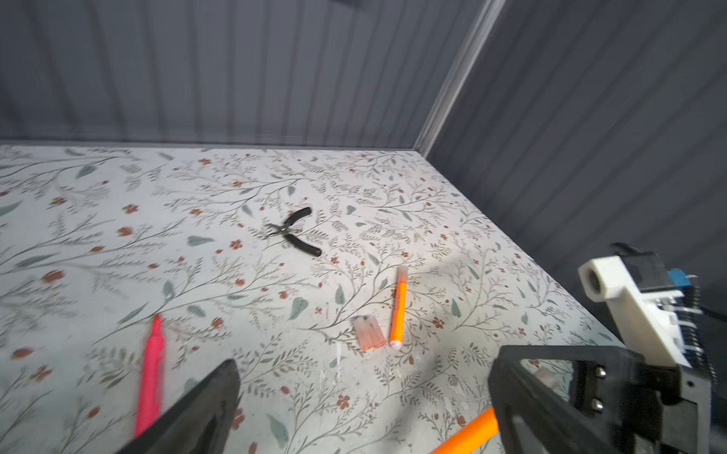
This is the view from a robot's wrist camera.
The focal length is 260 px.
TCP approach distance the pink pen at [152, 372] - 8.9 cm.
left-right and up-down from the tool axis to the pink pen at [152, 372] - 18.6 cm to the left, 12.2 cm down.
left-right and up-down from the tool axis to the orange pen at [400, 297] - 5.7 cm to the right, 17.0 cm down.
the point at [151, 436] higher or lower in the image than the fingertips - Lower.
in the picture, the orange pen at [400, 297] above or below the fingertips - Above.
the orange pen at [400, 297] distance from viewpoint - 38.0 cm.
